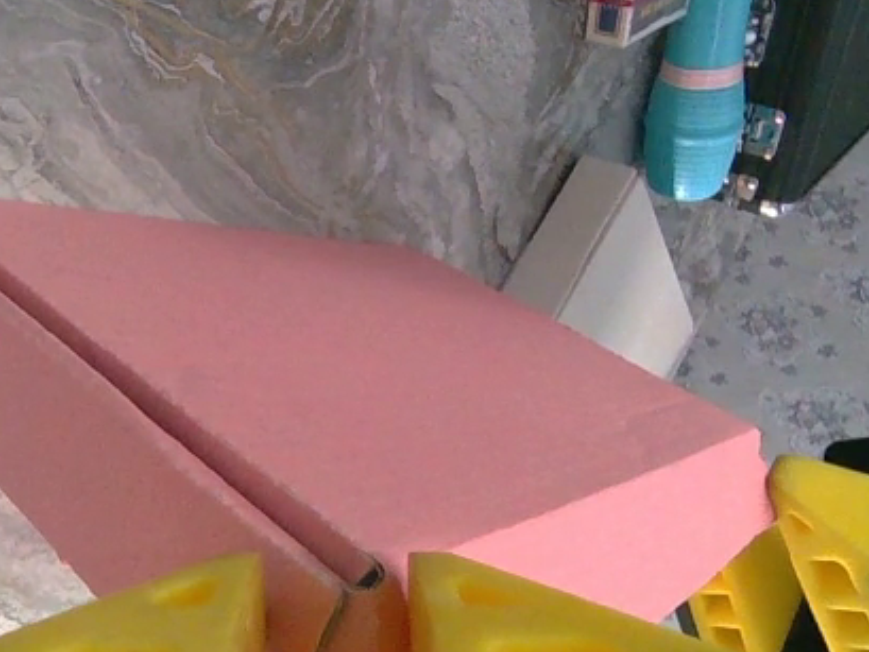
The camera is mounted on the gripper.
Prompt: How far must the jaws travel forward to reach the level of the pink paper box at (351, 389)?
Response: 5.2 centimetres

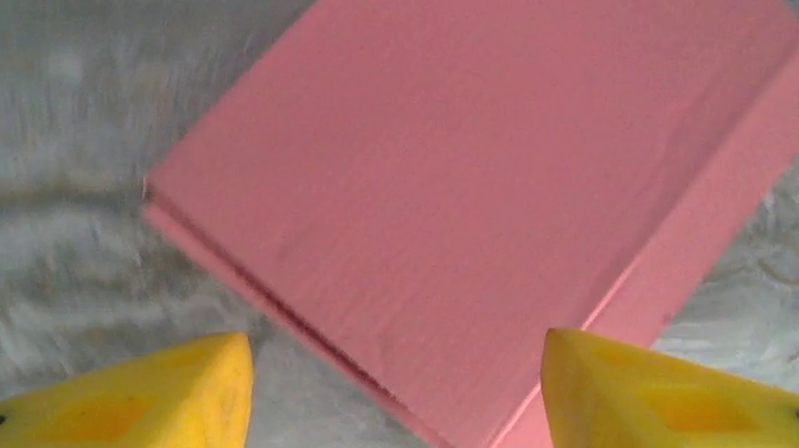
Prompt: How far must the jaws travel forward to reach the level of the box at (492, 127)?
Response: 8.9 centimetres

